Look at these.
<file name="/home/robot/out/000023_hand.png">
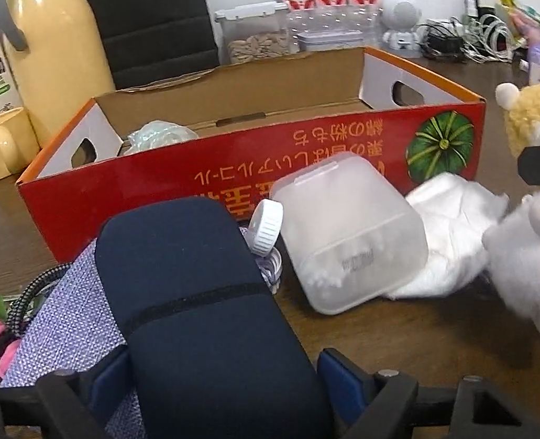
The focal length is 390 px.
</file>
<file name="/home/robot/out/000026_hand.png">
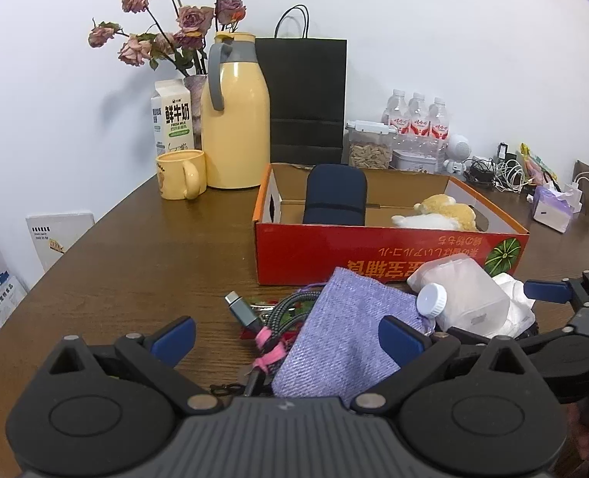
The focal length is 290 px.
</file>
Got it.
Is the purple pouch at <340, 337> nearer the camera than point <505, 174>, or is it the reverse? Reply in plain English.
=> It's the purple pouch at <340, 337>.
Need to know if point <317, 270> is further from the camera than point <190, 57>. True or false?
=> false
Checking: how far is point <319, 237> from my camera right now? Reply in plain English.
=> It's roughly 254 millimetres from the lens.
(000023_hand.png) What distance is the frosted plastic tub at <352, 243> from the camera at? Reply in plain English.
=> That's 173 millimetres.
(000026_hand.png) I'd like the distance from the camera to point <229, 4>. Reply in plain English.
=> Maybe 416 millimetres.
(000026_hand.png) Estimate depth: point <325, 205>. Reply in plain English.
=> Roughly 317 millimetres from the viewpoint.
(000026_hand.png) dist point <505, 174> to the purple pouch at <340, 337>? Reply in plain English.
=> About 842 millimetres.
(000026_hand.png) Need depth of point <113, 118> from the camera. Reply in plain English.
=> I'd estimate 677 millimetres.
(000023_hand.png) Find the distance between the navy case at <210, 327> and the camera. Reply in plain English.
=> Roughly 133 millimetres from the viewpoint.
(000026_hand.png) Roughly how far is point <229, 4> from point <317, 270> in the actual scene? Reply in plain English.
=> Looks like 536 millimetres.
